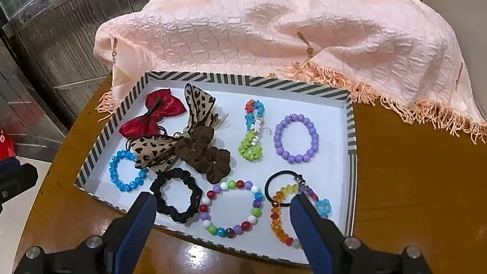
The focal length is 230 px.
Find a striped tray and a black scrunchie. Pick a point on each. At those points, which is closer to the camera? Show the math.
Striped tray: pixel (331, 173), depth ≈ 24.6 cm
Black scrunchie: pixel (164, 176), depth ≈ 27.0 cm
Comparison: 24.6 < 27.0
Closer to the camera: striped tray
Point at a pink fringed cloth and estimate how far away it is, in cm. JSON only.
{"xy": [261, 10], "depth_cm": 33.9}
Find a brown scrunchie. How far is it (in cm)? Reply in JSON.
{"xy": [211, 161], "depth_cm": 26.8}
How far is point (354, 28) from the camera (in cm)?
27.5
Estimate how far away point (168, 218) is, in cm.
24.8
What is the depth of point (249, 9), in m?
0.333
